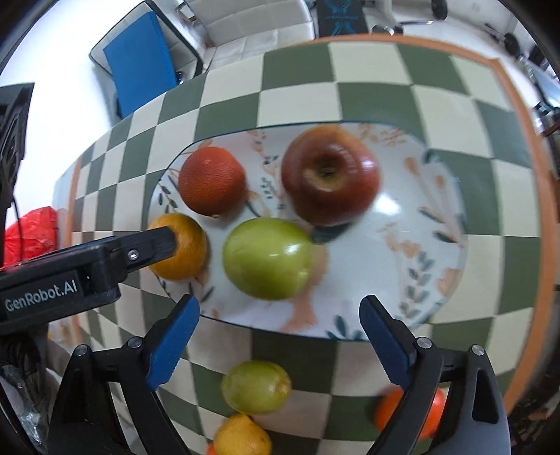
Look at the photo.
Of the red apple at <329, 171> and the yellow lemon-like fruit at <189, 256>, the one sitting further away is the yellow lemon-like fruit.
The plate lies at roughly 5.5 in from the camera.
For the green apple at <267, 253>, the width is 2.2 in.
